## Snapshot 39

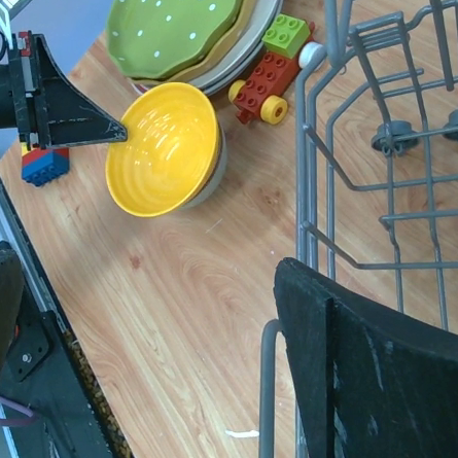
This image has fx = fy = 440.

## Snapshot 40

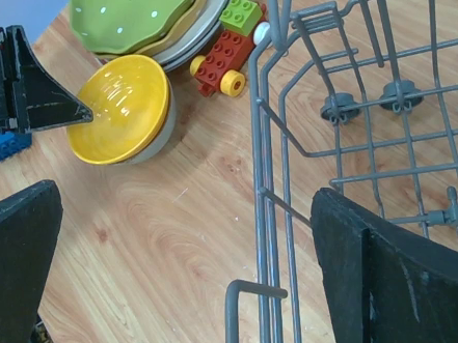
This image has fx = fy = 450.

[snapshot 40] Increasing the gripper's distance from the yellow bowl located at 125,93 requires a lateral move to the right.
